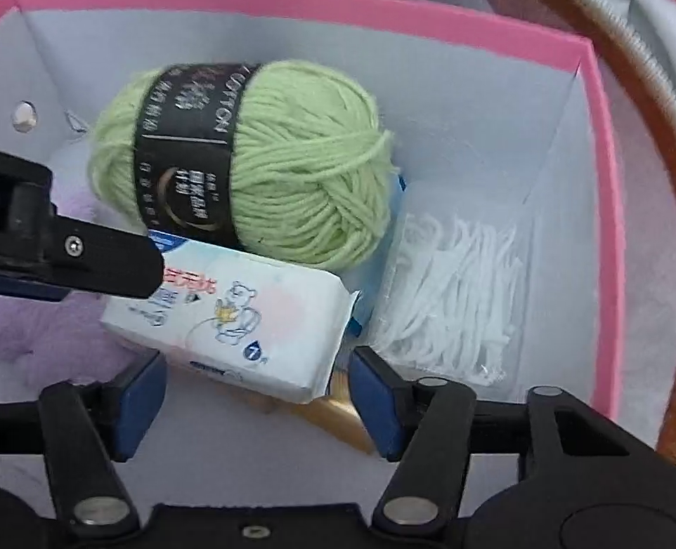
For this image, is the purple plush toy @ column 36, row 324 less than 0.4 meters away from the camera? Answer: Yes
For this image, is the pink box @ column 606, row 205 less than 0.1 meters away from the camera? Answer: No
For this image, is the green yarn ball @ column 247, row 163 less than 0.1 meters away from the camera? Answer: No
For this image, is the spot at pixel column 438, row 309 less than 0.1 meters away from the camera? Answer: No
For this image, is the spot at pixel column 375, row 134 less than 0.4 meters away from the camera? Answer: Yes
